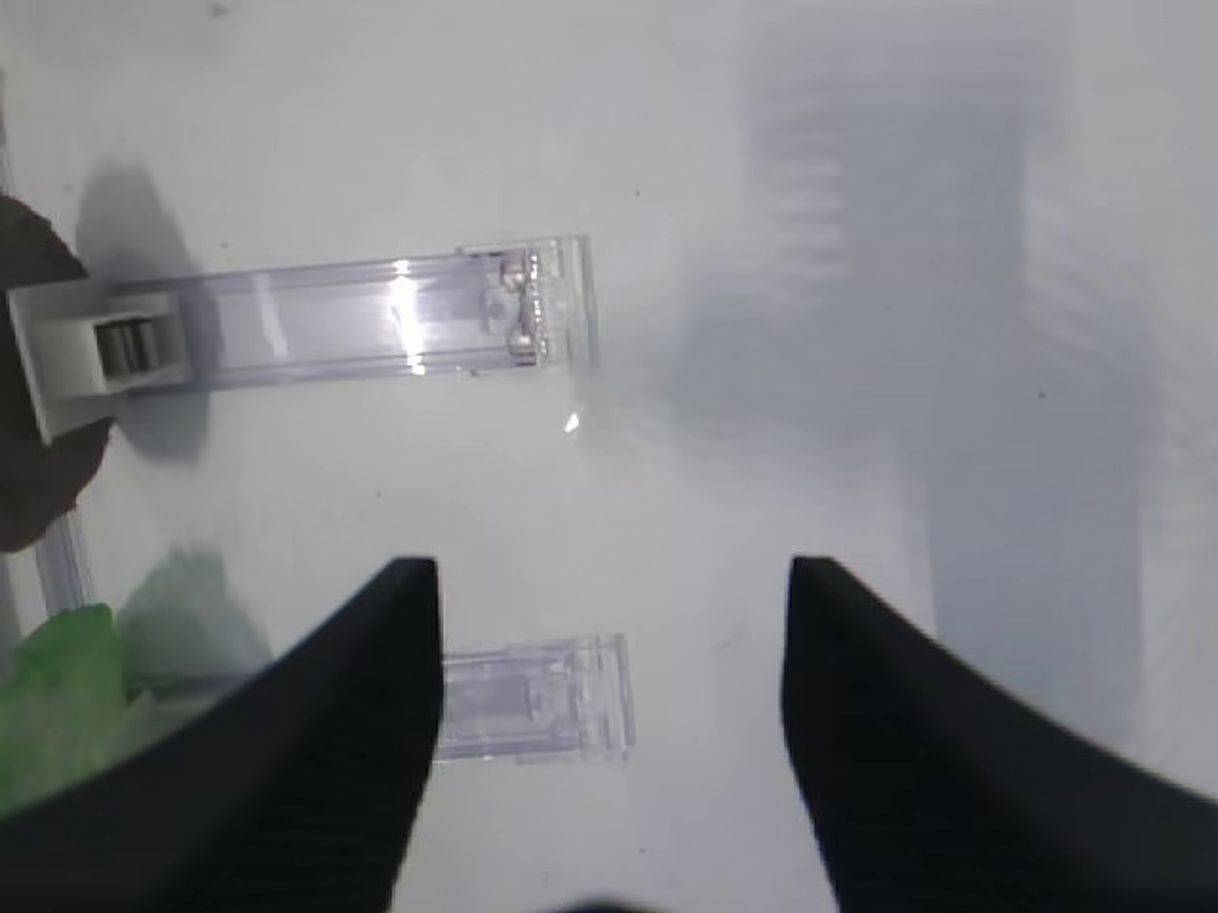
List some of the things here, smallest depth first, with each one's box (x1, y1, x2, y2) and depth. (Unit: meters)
- dark brown round object: [0, 196, 110, 552]; 0.234 m
- green plastic object: [0, 605, 128, 816]; 0.242 m

